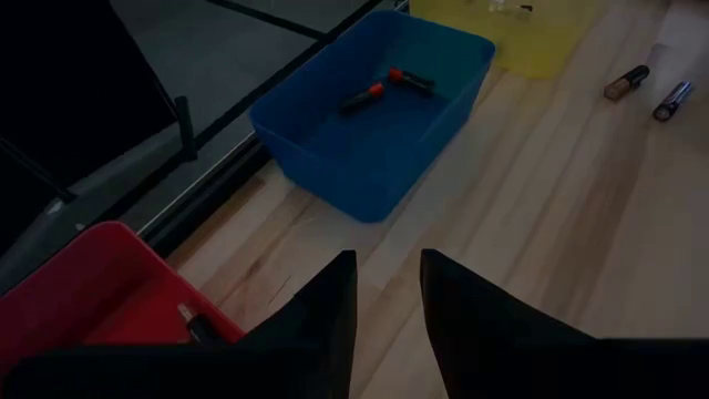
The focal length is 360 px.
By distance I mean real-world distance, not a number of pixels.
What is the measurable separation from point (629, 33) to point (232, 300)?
498 mm

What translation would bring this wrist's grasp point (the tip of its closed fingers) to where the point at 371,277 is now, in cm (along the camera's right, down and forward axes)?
(0.0, 3.4, 14.8)

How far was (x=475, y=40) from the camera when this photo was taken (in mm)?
296

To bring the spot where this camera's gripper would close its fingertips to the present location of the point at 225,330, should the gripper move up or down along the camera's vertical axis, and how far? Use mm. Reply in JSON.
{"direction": "down", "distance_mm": 60}

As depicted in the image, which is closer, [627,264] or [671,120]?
[627,264]

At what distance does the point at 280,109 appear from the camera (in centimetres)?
30.6

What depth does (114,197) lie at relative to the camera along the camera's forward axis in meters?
1.42

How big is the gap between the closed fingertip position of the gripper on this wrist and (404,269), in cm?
15.4

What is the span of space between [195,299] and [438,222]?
0.18 meters

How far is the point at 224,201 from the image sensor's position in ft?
1.00

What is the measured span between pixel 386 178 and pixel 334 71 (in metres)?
0.15

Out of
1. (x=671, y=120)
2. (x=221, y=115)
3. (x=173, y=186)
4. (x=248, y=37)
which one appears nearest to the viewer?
(x=671, y=120)

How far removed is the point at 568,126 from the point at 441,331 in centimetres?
31.6

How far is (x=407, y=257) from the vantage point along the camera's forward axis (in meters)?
0.27

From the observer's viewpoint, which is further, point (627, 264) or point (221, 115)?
point (221, 115)

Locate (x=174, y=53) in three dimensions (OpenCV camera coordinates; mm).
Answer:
(-1003, -819, 1954)

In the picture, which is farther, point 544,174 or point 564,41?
point 564,41

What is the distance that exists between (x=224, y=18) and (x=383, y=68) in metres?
2.17

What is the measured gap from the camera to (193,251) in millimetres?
281

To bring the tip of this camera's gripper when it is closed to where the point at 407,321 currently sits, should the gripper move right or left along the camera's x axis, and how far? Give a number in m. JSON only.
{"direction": "right", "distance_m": 0.023}

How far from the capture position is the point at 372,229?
281 mm

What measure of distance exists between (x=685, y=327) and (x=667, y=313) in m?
0.01

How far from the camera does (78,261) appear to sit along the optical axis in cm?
22.0

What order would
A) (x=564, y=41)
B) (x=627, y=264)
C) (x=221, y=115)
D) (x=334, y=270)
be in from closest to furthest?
(x=334, y=270), (x=627, y=264), (x=564, y=41), (x=221, y=115)

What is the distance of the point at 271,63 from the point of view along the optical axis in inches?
71.92

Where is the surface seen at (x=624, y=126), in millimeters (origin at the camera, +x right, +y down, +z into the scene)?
(243, -69, 323)

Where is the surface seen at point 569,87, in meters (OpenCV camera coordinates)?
(0.215, -0.117, 0.359)
